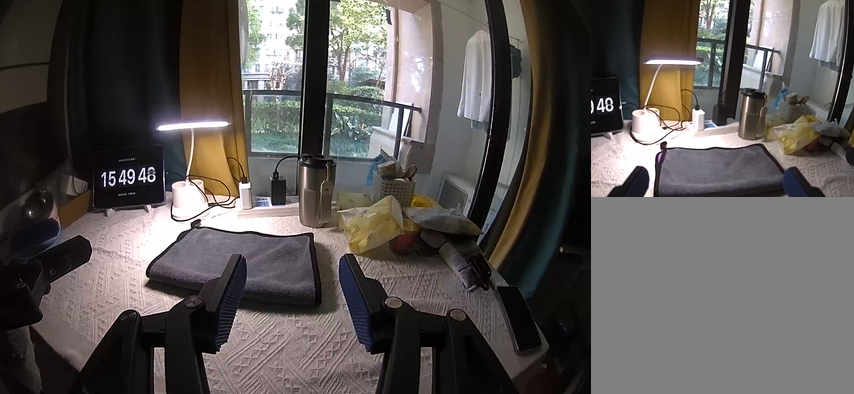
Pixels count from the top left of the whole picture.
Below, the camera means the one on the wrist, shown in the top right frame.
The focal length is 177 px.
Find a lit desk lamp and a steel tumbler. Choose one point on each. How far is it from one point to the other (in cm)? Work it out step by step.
Lit desk lamp: pixel (647, 122), depth: about 52.2 cm
Steel tumbler: pixel (752, 114), depth: about 55.1 cm
Offset across the image: about 33.0 cm
Depth offset = 55.1 - 52.2 = 2.9 cm
Total distance = sqrt(offset across the image^2 + depth offset^2) = sqrt(33.0^2 + 2.9^2) = 33.1 cm
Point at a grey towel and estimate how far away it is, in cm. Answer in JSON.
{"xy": [719, 172], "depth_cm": 40.4}
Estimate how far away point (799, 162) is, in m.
0.47
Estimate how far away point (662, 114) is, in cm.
58.7
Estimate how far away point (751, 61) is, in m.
2.58
